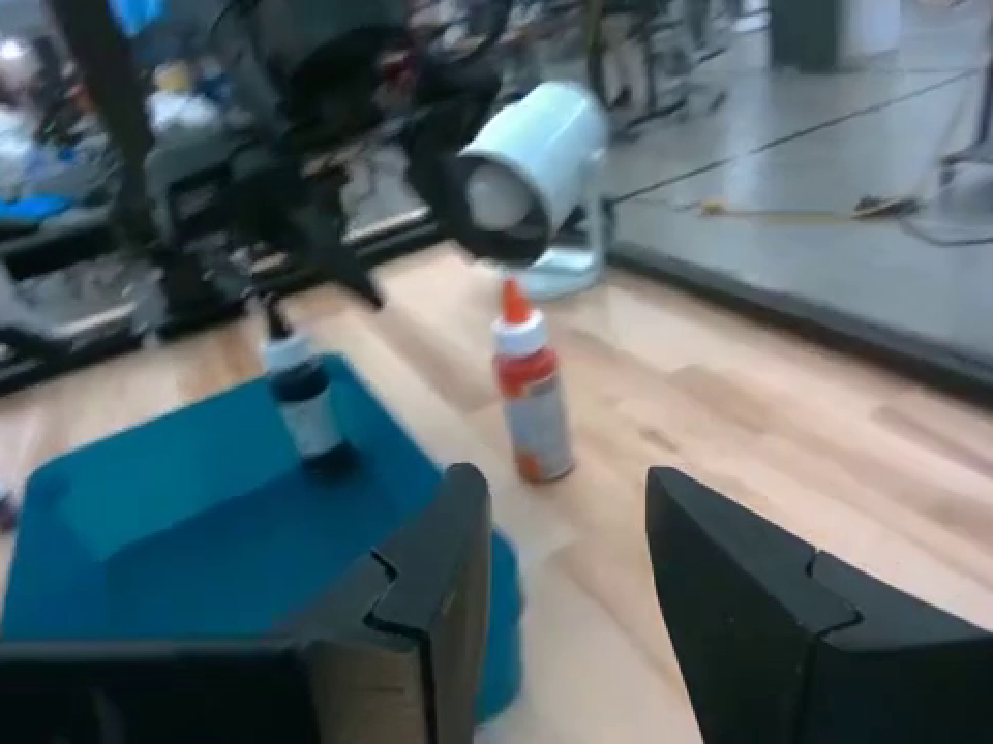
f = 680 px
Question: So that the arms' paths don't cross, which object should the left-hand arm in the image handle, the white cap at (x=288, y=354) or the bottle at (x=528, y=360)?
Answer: The white cap.

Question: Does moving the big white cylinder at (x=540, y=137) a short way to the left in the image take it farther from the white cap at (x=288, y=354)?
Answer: No.

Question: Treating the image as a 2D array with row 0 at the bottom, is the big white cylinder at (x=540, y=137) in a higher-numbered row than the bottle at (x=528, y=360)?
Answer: Yes.

